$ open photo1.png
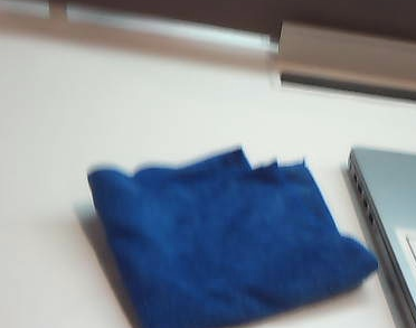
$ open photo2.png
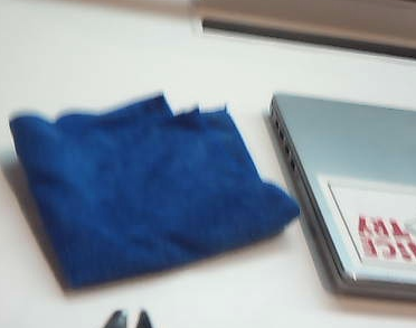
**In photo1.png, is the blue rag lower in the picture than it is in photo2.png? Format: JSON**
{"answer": "yes"}

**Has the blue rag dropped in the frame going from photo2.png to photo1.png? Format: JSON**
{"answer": "yes"}

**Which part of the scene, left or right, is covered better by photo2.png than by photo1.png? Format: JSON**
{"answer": "right"}

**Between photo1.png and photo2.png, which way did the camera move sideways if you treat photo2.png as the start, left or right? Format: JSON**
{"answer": "left"}

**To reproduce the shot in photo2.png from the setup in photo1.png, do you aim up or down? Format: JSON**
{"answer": "down"}

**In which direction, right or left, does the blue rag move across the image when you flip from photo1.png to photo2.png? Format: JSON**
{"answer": "left"}

